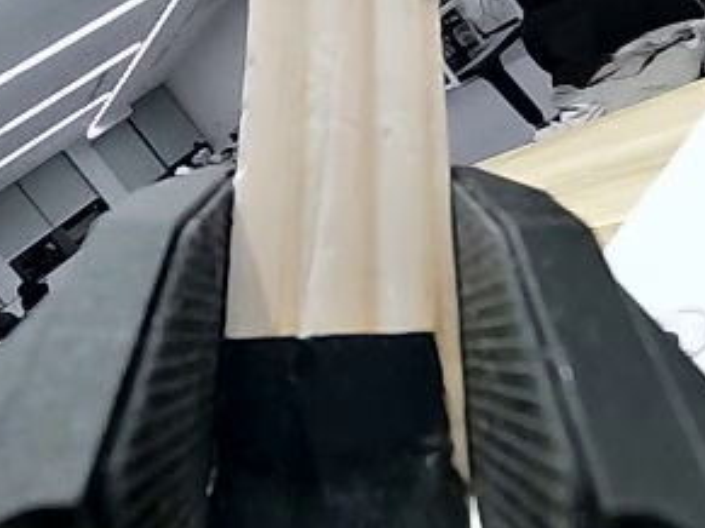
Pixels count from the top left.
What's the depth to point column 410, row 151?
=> 3.7 in
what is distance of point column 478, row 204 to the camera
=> 3.3 in
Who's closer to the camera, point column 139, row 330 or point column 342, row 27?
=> Point column 139, row 330
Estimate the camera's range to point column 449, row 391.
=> 3.3 in
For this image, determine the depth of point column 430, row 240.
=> 3.5 in
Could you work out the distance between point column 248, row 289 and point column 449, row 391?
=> 1.0 in
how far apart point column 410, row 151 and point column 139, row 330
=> 1.8 in
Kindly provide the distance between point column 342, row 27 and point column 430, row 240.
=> 1.4 in
